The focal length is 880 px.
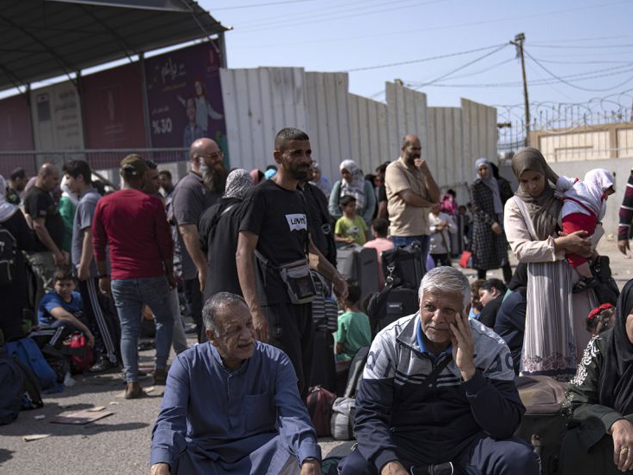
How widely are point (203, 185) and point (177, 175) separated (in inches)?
409

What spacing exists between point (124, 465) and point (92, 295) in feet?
11.0

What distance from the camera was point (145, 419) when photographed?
23.0ft

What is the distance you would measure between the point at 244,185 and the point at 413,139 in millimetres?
3222

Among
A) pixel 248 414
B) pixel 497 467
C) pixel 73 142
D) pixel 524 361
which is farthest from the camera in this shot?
pixel 73 142

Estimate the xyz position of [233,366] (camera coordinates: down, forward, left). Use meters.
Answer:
(0.62, 4.30, 0.40)

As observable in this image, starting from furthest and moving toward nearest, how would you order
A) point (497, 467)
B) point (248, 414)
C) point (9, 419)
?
point (9, 419) > point (248, 414) > point (497, 467)

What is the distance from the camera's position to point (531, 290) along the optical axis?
527cm

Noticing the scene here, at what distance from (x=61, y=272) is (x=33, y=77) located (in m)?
19.7

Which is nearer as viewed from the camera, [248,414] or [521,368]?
[248,414]

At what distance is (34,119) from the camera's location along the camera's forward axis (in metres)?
28.3

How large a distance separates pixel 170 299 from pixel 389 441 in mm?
4353

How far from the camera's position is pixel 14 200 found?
1211 cm

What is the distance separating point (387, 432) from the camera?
381 cm

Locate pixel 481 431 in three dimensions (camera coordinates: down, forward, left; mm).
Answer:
(865, 3875, -734)

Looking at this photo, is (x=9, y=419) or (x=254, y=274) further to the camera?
(x=9, y=419)

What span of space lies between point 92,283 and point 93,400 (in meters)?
1.46

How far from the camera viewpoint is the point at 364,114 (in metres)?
19.0

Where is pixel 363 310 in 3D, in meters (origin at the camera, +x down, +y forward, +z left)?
(0.63, 7.62, -0.41)

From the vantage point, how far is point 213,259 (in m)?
5.69

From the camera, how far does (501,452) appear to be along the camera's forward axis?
3595 mm

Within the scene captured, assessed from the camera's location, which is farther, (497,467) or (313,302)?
(313,302)

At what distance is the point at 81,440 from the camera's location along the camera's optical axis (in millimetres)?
6561
